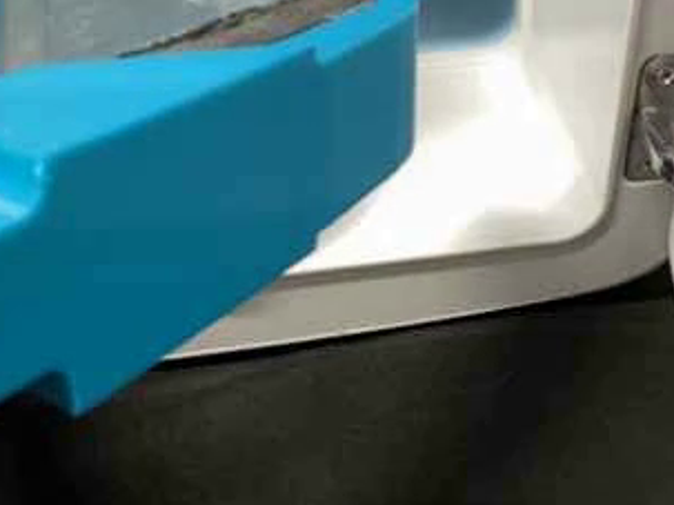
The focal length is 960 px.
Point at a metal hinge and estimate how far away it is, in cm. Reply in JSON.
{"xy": [666, 156], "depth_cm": 20.6}
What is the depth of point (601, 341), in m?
0.245
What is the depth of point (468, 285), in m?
0.241
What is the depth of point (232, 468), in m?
0.222
